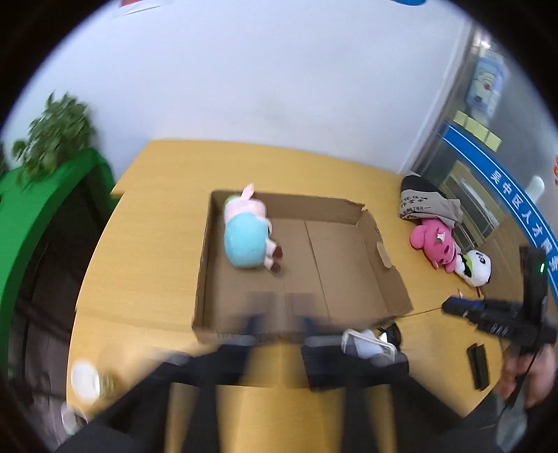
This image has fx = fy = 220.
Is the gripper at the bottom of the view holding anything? No, the blurry dark gripper at the bottom doesn't appear to be holding anything.
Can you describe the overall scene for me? A light wooden table stands against a white wall, with an open cardboard box in the middle that has a soft toy inside. More plush toys, a piece of grey and black fabric and some dark objects lie to the right and in front of the box. A leafy plant sits on a green surface at the left, and someone's hand grips a black device at the right edge.
From the camera's point of view, which is nearer: the pink-and-blue plush pig at (246, 236) or the desk at (167, 194)? Answer in JSON. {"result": "pink-and-blue plush pig"}
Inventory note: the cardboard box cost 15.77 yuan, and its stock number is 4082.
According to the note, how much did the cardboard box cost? 15.77 yuan
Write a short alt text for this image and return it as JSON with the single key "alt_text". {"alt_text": "Wrist-camera view of a wooden table with a plush toy in an open cardboard box and more items scattered around it"}
Estimate the camera's range to the spot at (421, 209). I need it in millimeters. Answer in JSON. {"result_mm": 693}
Can you tell how far the cardboard box at (390, 275) is from the camera? I need it in millimeters. Answer in JSON. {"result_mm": 477}
